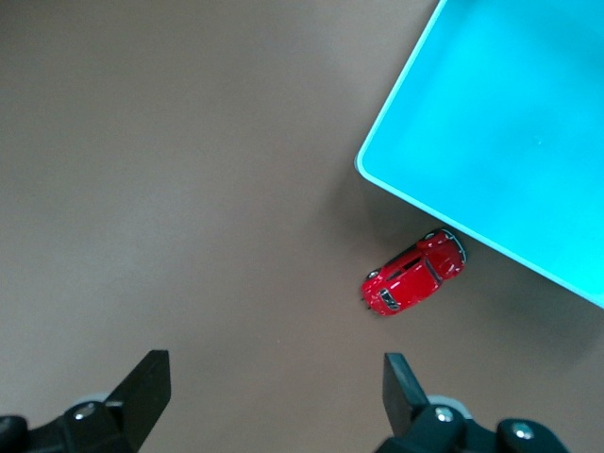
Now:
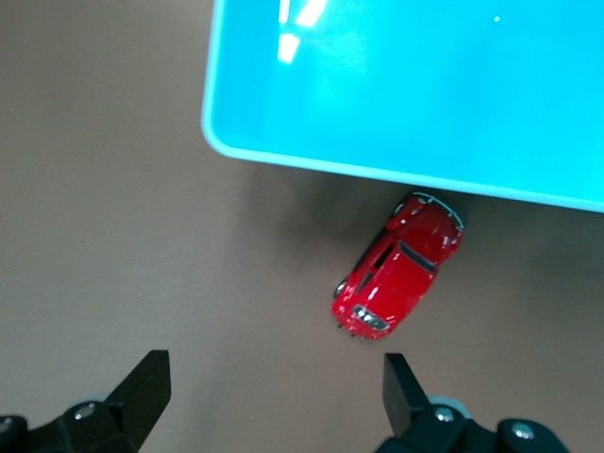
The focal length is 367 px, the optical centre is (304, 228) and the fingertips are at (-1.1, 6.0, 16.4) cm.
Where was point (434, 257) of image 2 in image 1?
[442, 275]
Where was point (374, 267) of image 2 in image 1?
[403, 268]
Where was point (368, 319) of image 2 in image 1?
[387, 300]
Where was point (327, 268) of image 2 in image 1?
[368, 258]
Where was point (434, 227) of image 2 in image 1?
[448, 256]
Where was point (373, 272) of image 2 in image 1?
[401, 271]
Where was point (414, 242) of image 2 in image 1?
[433, 261]
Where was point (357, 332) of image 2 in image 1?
[373, 307]
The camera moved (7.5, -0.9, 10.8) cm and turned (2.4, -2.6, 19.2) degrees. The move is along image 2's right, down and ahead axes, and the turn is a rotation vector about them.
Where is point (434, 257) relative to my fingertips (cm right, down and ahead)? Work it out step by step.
Match in image 1: (442, 275)
Lens distortion: small
Corrected for the turn = (442, 275) rotated by (-2.4, 2.6, -19.2) degrees = (472, 239)
Disparity in x = 472 - 434 = 38 px
Pixels from centre = 472 - 304 = 168 px
Depth = (focal length * move right - pixels from centre * move ahead) / disparity = (367 * 7.5 - 168 * 10.8) / 38 = (2752.5 - 1814.4) / 38 = 938.1 / 38 = 24.7 cm
Right of the camera = (x - centre x) * depth / focal length = (434 - 304) * 24.7 / 367 = 8.7 cm
Down from the camera = (y - centre y) * depth / focal length = (257 - 228) * 24.7 / 367 = 2.0 cm
Offset = (right, down, depth) - fingertips = (8.7, 2.0, 24.7) - (-1.1, 6.0, 16.4) = (9.8, -4.0, 8.3) cm
Between the fingers? no
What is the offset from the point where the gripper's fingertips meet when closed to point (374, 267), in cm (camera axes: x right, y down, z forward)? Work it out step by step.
Match in image 1: (403, 268)
Lens distortion: small
Corrected for the turn = (403, 268) rotated by (-2.4, 2.6, -19.2) degrees = (432, 246)
Disparity in x = 432 - 374 = 58 px
Pixels from centre = 432 - 304 = 128 px
Depth = (focal length * move right - pixels from centre * move ahead) / disparity = (367 * 7.5 - 128 * 10.8) / 58 = (2752.5 - 1382.4) / 58 = 1370.1 / 58 = 23.6 cm
Right of the camera = (x - centre x) * depth / focal length = (374 - 304) * 23.6 / 367 = 4.5 cm
Down from the camera = (y - centre y) * depth / focal length = (267 - 228) * 23.6 / 367 = 2.5 cm
Offset = (right, down, depth) - fingertips = (4.5, 2.5, 23.6) - (-1.1, 6.0, 16.4) = (5.6, -3.5, 7.2) cm
Between the fingers? no
